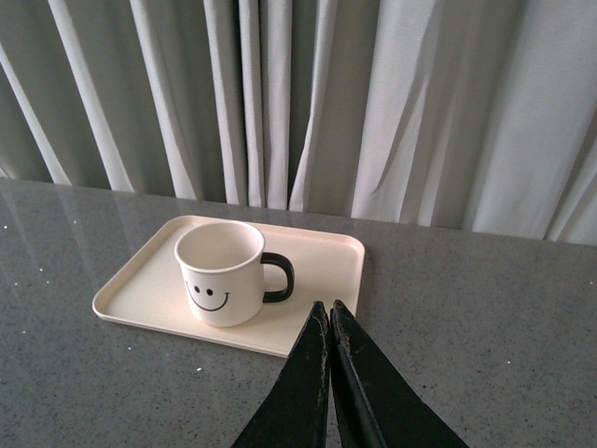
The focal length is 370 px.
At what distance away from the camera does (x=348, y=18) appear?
0.467 m

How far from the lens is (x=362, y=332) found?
0.084 m

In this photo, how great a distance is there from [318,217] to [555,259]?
353mm

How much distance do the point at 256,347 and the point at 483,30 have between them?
45.3cm

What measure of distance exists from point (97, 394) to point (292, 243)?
308 mm

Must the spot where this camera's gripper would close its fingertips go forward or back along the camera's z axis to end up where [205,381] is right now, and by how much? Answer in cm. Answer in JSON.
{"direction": "forward", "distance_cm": 26.1}

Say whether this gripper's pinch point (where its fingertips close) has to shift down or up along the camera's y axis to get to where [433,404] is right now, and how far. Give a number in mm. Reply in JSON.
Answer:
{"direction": "down", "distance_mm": 140}

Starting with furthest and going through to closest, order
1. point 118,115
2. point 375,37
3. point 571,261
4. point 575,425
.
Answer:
1. point 118,115
2. point 571,261
3. point 375,37
4. point 575,425

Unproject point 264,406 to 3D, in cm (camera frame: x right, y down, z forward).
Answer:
(-0.6, 3.0, 6.3)

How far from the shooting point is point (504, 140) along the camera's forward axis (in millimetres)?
496

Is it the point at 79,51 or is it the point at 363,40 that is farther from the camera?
the point at 79,51

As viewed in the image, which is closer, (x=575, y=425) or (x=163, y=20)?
(x=575, y=425)

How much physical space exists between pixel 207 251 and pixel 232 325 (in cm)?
9.3

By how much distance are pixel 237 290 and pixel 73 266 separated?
28.5 centimetres

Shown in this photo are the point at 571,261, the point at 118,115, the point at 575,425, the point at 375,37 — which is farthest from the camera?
the point at 118,115

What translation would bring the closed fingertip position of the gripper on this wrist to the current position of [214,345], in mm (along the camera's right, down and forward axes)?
(-99, 103, 298)

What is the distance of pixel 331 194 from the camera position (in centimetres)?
62.9

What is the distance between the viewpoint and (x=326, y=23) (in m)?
0.457

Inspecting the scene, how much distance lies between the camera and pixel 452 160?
0.540 metres

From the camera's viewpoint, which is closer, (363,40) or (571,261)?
(363,40)

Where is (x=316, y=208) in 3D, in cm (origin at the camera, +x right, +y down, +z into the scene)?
(3.1, -3.4, 64.4)

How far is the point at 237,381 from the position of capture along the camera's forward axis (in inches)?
14.24

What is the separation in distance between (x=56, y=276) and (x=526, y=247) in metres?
0.669

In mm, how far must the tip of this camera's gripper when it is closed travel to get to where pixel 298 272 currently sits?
401

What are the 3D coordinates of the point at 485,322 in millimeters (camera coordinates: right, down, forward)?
(216, 109, 426)

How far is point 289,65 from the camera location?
0.496 meters

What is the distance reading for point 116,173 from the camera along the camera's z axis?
0.687 meters
